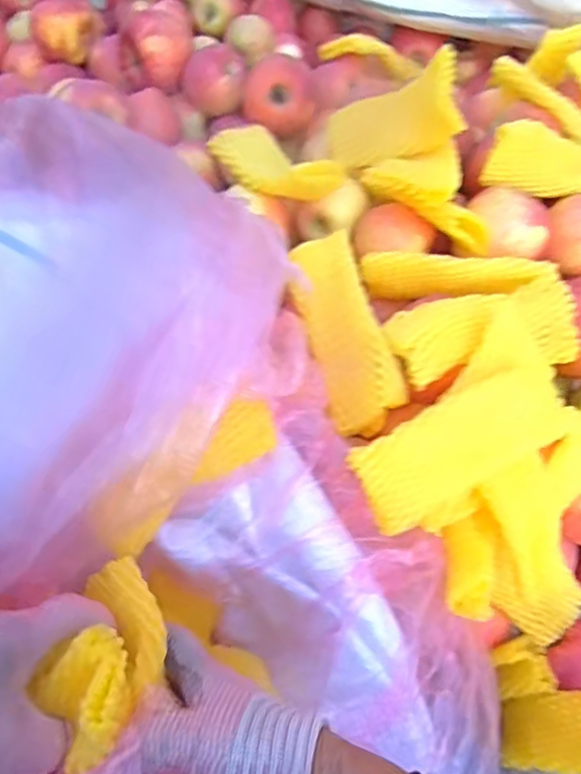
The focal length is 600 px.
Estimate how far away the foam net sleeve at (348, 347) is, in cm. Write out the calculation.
Opposite edges: (314, 239), (379, 432)
Physical span ≈ 15.9 cm
Span in pixels = √((379 - 314)² + (432 - 239)²) = 204 px
Distance = focal length · physical span / span in pixels = 600 · 15.9 / 204 = 46.8 cm
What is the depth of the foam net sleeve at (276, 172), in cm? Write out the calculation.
Opposite edges: (212, 137), (329, 194)
Physical span ≈ 12.5 cm
Span in pixels = √((329 - 212)² + (194 - 137)²) = 130 px
Distance = focal length · physical span / span in pixels = 600 · 12.5 / 130 = 57.7 cm
